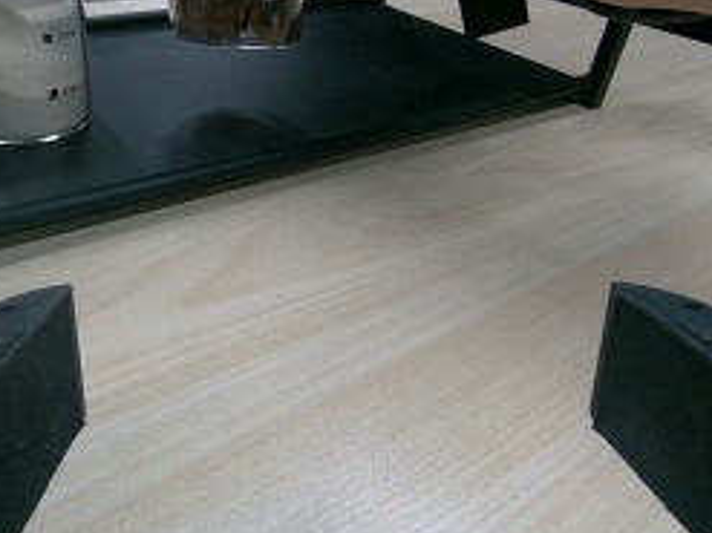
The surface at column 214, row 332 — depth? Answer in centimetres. 18.3 centimetres
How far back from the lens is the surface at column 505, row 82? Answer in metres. 0.376 metres
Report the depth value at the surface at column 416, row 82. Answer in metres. 0.359 metres
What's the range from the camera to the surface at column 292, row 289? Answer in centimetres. 20.6 centimetres
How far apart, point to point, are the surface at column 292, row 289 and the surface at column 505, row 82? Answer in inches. 9.1 inches
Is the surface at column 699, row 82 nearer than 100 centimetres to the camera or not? yes
